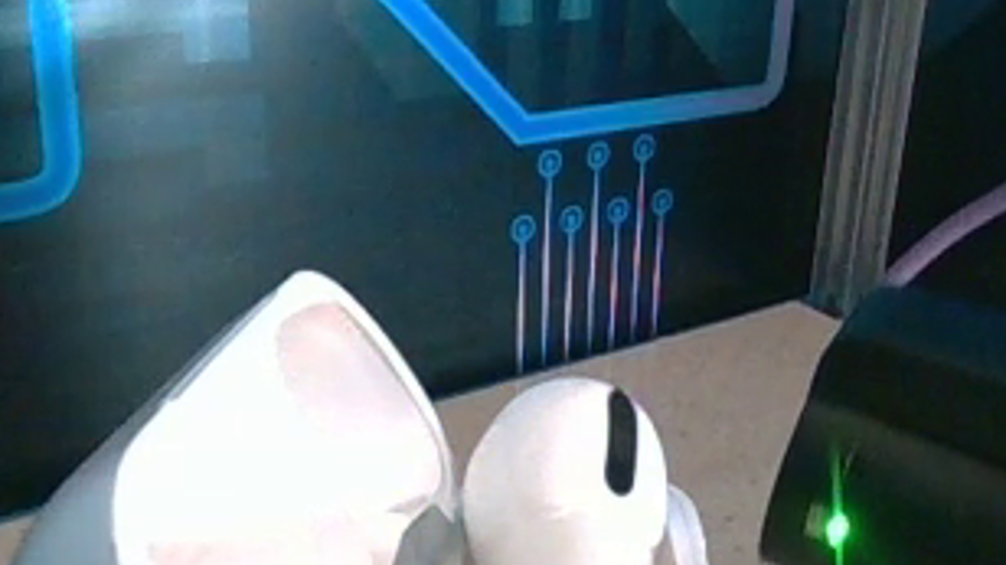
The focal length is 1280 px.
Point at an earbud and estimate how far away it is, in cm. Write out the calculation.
Position in the image: (566, 475)
Opposite edges: (462, 502), (667, 502)
Size in pixels = 667 - 462 = 205 px
Physical size ≈ 1.3 cm
Depth = focal length * physical size / size in pixels = 1280 * 1.3 / 205 = 8.1 cm
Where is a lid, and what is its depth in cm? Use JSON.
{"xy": [262, 494], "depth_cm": 6.7}
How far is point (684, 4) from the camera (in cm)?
79.2
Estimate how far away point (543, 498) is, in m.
0.08
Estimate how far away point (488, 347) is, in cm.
79.1
